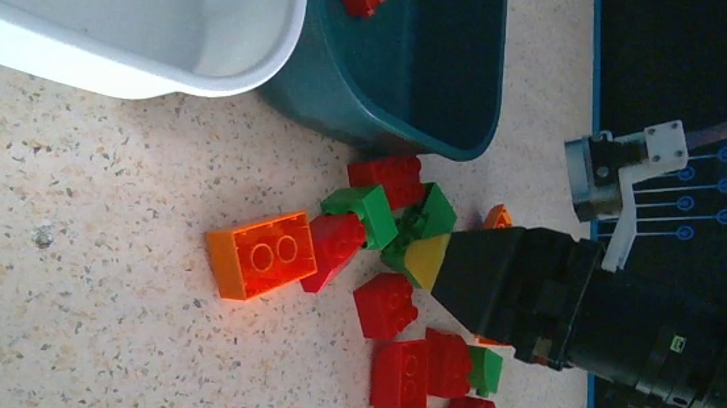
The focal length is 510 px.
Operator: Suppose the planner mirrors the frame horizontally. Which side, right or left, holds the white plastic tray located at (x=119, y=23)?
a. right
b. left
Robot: a.
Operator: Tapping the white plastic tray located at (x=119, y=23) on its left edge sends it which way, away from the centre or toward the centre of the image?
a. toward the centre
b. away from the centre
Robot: a.
